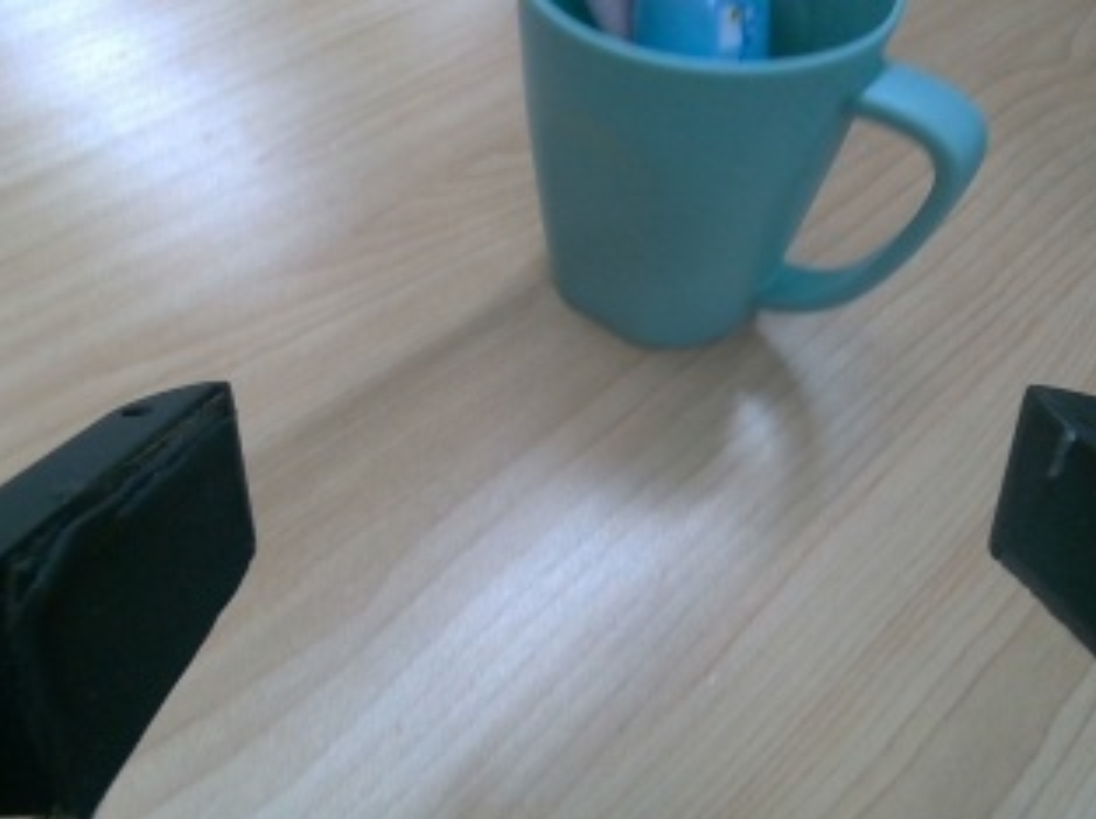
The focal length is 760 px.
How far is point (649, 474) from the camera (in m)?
0.21
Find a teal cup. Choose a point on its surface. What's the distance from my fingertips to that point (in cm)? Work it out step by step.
Where the fingertips would meet: at (643, 463), depth ≈ 11.2 cm
Teal cup: at (684, 145), depth ≈ 16.5 cm
Forward = object depth - fingertip depth = 16.5 - 11.2 = 5.3 cm
Right of the fingertips ≈ 1.4 cm
Down from the fingertips ≈ -6.6 cm
Distance = √(forward² + right² + down²) = √(5.3² + 1.4² + (-6.6)²) = 8.6 cm
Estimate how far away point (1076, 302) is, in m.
0.25
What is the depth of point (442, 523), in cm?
20.4
